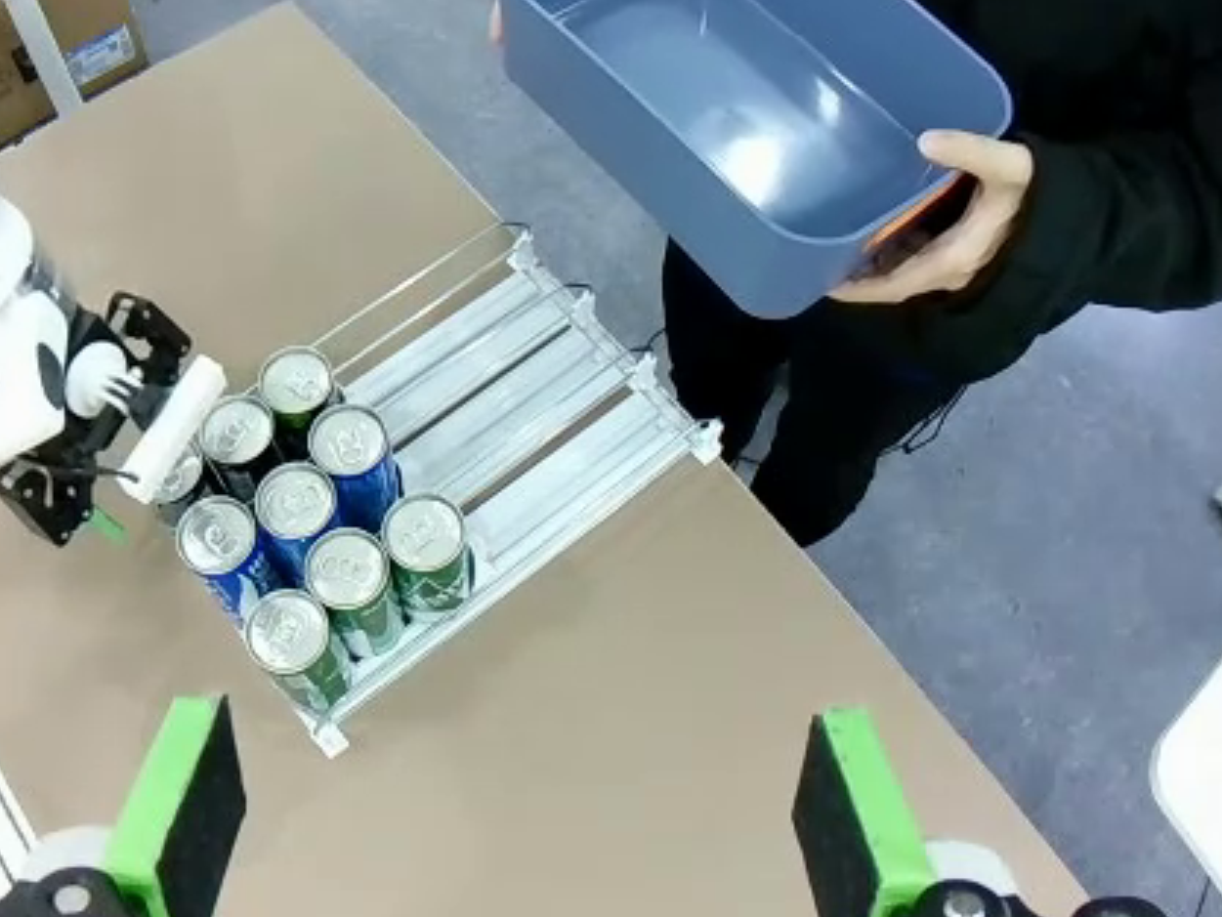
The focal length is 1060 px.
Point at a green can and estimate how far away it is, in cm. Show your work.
Location: (429, 549)
Edge pixels: (391, 563), (466, 546)
Span in the image = √((466 - 391)² + (563 - 546)²) = 77 px
True span ≈ 4.6 cm
Depth = focal length × true span / span in the image = 1060 × 4.6 / 77 = 63.3 cm
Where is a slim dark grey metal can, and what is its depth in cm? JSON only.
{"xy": [300, 388], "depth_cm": 70.4}
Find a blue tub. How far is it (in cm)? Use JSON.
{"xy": [742, 71], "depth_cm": 65.3}
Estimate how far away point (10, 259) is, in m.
0.46
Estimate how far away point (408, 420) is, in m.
0.83
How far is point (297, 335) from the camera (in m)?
0.86
